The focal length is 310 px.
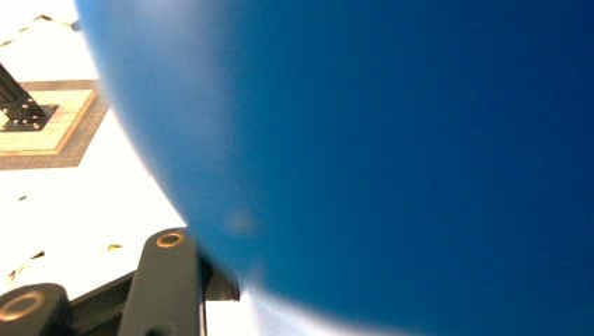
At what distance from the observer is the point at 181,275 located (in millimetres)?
69

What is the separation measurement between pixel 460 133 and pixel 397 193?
1.3 centimetres

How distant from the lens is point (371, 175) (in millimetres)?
49

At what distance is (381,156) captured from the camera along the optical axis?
47 millimetres

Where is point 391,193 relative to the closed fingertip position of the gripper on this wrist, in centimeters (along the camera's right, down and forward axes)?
(0.7, -0.2, -6.3)

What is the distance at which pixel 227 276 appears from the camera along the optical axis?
80 millimetres

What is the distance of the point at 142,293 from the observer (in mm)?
63

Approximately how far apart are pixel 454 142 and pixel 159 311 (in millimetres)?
61

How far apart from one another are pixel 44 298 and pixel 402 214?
74 mm

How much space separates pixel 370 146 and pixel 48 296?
0.072m

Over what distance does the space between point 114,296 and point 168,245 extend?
0.053 feet

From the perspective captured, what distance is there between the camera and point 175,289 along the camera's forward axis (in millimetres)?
65

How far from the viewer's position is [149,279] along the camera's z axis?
0.067 meters

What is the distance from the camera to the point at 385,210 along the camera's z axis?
0.166 feet

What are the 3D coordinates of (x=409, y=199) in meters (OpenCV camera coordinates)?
(0.018, 0.005, 0.049)

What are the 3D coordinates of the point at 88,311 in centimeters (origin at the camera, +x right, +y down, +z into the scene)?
(-4.7, 3.3, 6.9)

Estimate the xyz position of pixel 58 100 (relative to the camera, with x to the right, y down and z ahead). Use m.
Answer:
(-0.715, -0.203, 0.906)

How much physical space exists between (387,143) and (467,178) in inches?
0.51

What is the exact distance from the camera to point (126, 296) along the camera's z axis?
7.3cm
